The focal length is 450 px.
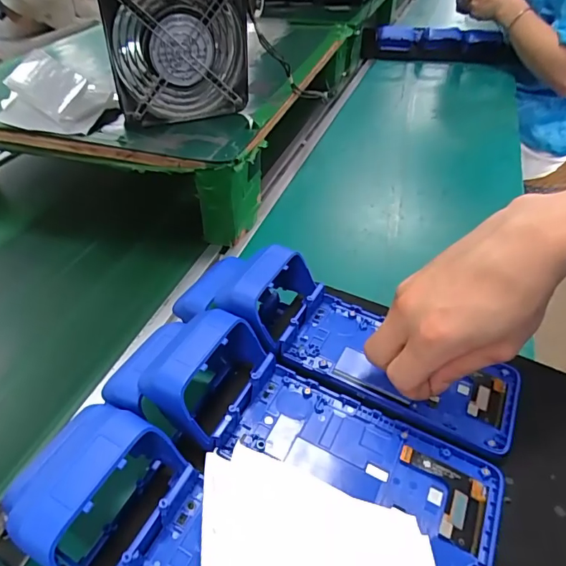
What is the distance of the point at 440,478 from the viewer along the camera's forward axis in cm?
28.7

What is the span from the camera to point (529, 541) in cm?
27.3

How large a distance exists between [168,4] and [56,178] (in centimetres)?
28.9

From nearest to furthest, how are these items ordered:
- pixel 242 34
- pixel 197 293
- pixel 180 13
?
pixel 197 293
pixel 180 13
pixel 242 34

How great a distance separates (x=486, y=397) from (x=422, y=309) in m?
0.10

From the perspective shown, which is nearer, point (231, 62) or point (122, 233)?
point (231, 62)

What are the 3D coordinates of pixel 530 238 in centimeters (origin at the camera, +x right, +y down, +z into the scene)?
(14.4, -2.6, 27.7)

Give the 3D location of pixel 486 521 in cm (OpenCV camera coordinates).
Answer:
(11.9, 14.0, 27.6)

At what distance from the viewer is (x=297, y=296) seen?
41.5 cm

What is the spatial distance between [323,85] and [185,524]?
78.5cm

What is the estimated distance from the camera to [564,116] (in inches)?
42.49

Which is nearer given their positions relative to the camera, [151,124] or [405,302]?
[405,302]

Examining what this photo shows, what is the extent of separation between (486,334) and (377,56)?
3.374ft

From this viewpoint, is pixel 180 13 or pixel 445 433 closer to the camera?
pixel 445 433

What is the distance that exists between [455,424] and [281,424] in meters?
0.12

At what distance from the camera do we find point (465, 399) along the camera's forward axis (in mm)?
334

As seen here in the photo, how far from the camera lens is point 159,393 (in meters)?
0.28

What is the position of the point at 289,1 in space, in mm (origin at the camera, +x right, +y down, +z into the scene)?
(12, -683, 1107)

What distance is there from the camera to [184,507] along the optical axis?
10.22 inches

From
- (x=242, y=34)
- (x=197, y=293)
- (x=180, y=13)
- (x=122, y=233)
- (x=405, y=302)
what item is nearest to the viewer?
(x=405, y=302)

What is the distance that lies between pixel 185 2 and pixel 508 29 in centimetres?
83.0

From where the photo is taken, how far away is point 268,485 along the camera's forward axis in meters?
0.20

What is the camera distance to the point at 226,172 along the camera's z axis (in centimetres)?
46.0
